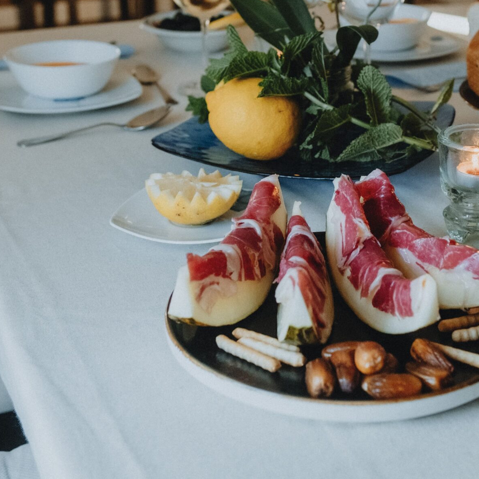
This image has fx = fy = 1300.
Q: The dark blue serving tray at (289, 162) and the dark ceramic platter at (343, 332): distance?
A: 35.3 cm
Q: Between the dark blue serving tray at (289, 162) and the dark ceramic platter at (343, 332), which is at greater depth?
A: the dark blue serving tray
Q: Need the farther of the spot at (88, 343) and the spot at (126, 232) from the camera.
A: the spot at (126, 232)
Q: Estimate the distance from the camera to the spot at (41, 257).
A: 121.7 cm
